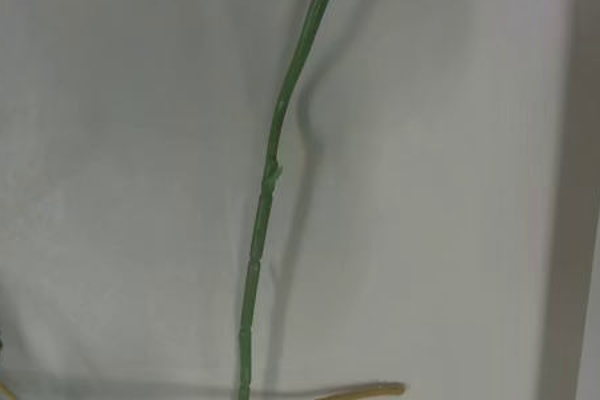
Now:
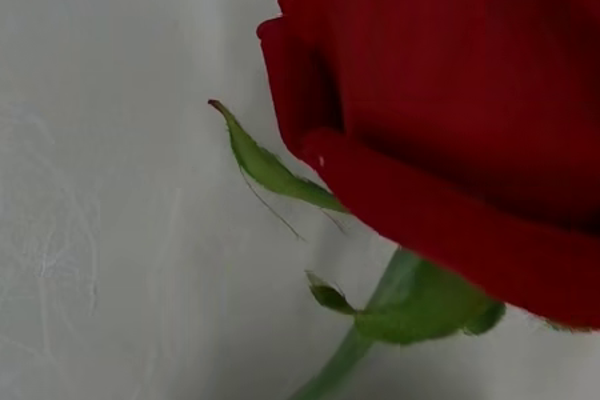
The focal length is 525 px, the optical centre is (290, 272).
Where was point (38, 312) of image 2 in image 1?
[148, 60]
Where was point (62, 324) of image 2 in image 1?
[161, 66]
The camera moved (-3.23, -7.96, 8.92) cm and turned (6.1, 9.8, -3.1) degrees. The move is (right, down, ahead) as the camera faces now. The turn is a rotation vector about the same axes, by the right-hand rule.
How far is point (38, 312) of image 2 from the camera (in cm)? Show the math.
Match in image 1: (148, 60)
Lens distortion: small
With the camera's turn undone = (148, 60) rotated by (-6.1, -9.8, 3.1) degrees = (64, 102)
Disparity in y = 102 - 312 = -210 px
Pixels from centre = 102 - 272 = -170 px
Depth = (focal length * move down - pixels from centre * move ahead) / disparity = (525 * (-7.96) - (-170) * 8.92) / (-210) = (-4179 - (-1516.4)) / (-210) = -2662.6 / (-210) = 12.7 cm
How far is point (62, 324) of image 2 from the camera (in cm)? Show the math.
Match in image 1: (161, 66)
Lens distortion: small
With the camera's turn undone = (161, 66) rotated by (-6.1, -9.8, 3.1) degrees = (78, 110)
Disparity in y = 110 - 324 = -214 px
Pixels from centre = 110 - 272 = -162 px
Depth = (focal length * move down - pixels from centre * move ahead) / disparity = (525 * (-7.96) - (-162) * 8.92) / (-214) = (-4179 - (-1445.04)) / (-214) = -2733.96 / (-214) = 12.8 cm
